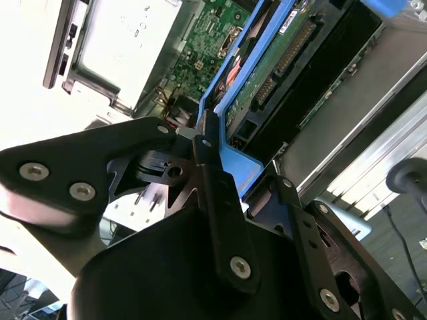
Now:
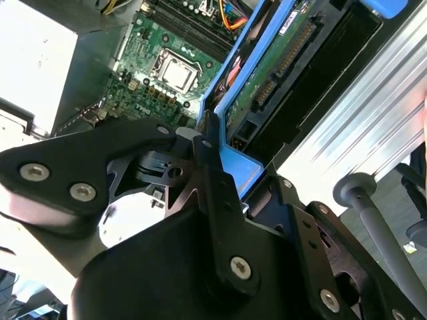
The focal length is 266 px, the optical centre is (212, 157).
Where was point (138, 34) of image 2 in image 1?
[212, 11]
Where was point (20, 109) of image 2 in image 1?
[107, 82]
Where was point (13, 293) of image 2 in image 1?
[24, 289]
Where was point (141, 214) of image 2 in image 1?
hidden
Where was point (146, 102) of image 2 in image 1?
hidden
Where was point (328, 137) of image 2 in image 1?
hidden
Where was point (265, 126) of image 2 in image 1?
moved
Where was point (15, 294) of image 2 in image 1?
[26, 290]
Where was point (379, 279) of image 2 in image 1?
on the gripper
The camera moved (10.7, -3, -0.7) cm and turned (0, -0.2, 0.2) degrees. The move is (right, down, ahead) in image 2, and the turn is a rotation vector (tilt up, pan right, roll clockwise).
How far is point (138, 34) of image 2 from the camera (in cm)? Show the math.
In image 1: (212, 11)
Lens distortion: small
Corrected for the turn = (212, 11) rotated by (0, 0.2, -0.2) degrees = (212, 11)
Shift in x = 212 - 138 = 74 px
Pixels from centre = 212 - 212 = 0 px
Depth = (focal length × move right - pixels from centre × move ahead) / shift = (266 × 10.7 - 0 × (-0.7)) / 74 = (2846.2 - 0) / 74 = 2846.2 / 74 = 38.5 cm
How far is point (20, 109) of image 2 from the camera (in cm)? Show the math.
In image 1: (107, 82)
Lens distortion: small
Corrected for the turn = (107, 82) rotated by (0, 0.2, -0.2) degrees = (108, 82)
Shift in x = 108 - 20 = 88 px
Pixels from centre = 108 - 212 = -104 px
Depth = (focal length × move right - pixels from centre × move ahead) / shift = (266 × 10.7 - (-104) × (-0.7)) / 88 = (2846.2 - 72.8) / 88 = 2773.4 / 88 = 31.5 cm
